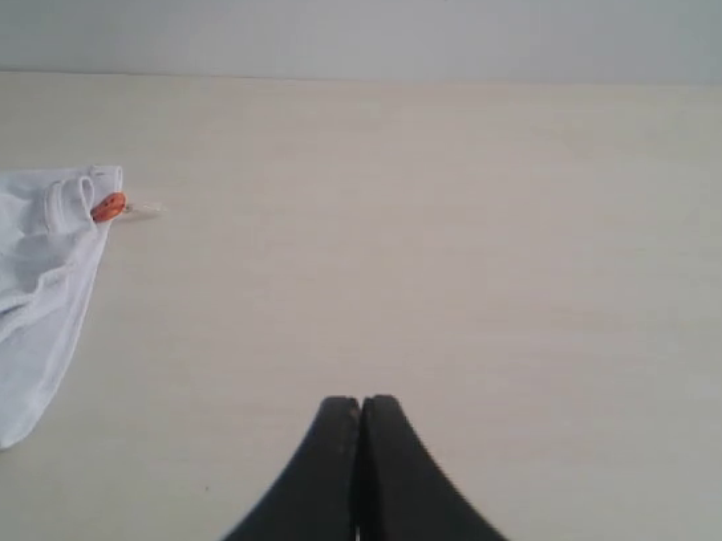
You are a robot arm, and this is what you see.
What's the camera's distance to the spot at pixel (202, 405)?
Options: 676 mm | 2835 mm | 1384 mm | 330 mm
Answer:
330 mm
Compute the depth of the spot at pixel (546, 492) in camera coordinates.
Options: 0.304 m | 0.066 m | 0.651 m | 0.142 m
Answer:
0.304 m
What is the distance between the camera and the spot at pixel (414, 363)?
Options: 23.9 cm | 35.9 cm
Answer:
35.9 cm
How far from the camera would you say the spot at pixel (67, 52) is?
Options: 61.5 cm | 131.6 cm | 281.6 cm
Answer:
61.5 cm
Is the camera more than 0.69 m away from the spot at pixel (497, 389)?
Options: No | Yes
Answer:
No
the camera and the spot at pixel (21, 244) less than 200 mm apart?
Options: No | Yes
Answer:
No
